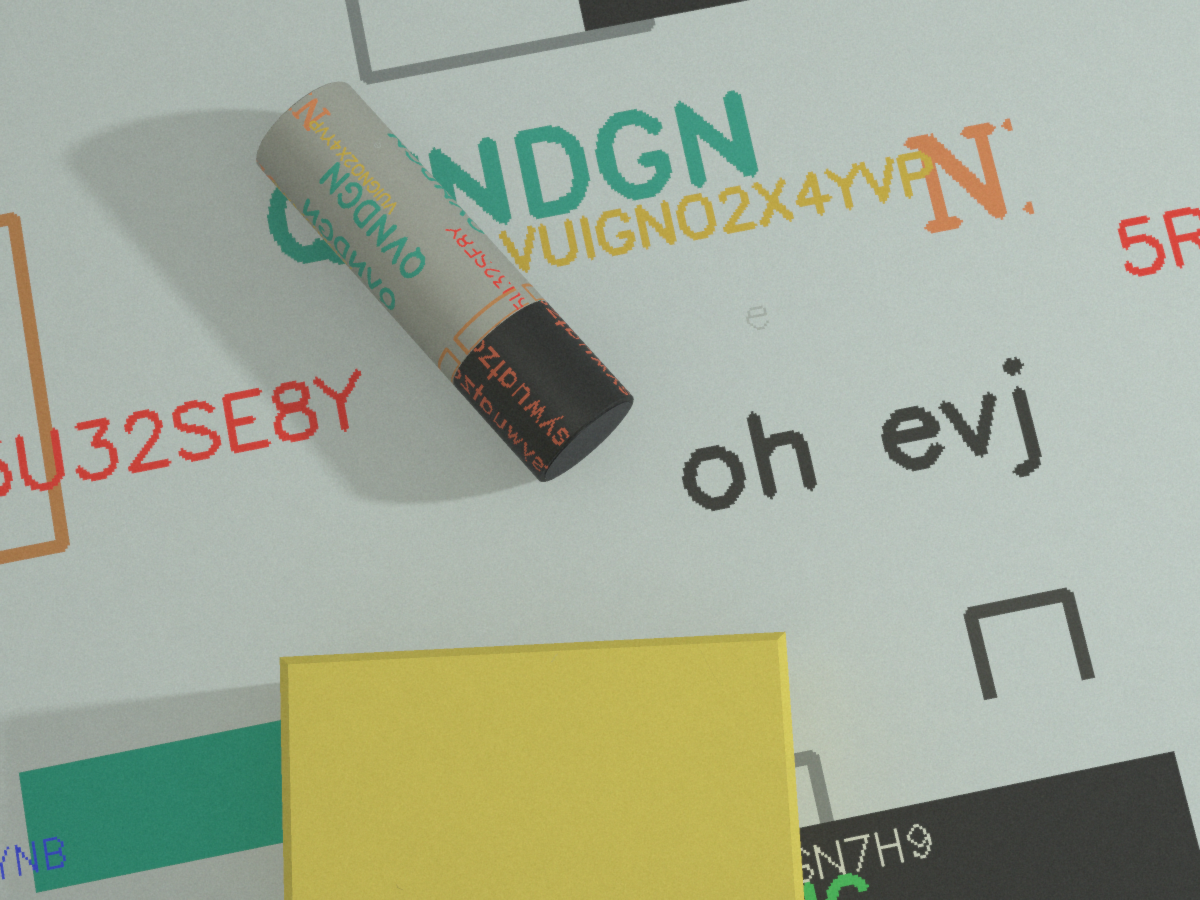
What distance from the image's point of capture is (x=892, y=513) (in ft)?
1.17

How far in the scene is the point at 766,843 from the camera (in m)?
0.32

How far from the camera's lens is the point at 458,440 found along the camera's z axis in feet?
1.18

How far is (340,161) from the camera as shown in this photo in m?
0.35

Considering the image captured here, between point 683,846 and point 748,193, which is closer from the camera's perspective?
point 683,846

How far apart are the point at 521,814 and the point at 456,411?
0.219ft

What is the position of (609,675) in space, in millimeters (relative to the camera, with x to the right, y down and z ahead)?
(1, 31, 328)

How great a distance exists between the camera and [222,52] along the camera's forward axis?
37.4cm

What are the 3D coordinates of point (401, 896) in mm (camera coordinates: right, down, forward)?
(-26, 59, 321)

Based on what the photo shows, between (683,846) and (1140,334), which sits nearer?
(683,846)

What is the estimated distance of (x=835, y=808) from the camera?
1.134ft

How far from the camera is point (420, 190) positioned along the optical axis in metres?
0.35

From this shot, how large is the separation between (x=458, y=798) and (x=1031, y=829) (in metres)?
0.08

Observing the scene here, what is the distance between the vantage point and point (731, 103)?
14.64 inches

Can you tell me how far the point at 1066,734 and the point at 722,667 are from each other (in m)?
0.06

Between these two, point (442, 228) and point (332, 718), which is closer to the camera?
point (332, 718)

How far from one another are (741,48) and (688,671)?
10.4 centimetres

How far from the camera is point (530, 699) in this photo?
0.33m

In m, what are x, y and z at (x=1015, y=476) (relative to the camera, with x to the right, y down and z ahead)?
(0.062, 0.004, 0.358)

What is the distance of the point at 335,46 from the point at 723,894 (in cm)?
14.5

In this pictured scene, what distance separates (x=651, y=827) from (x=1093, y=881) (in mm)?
67
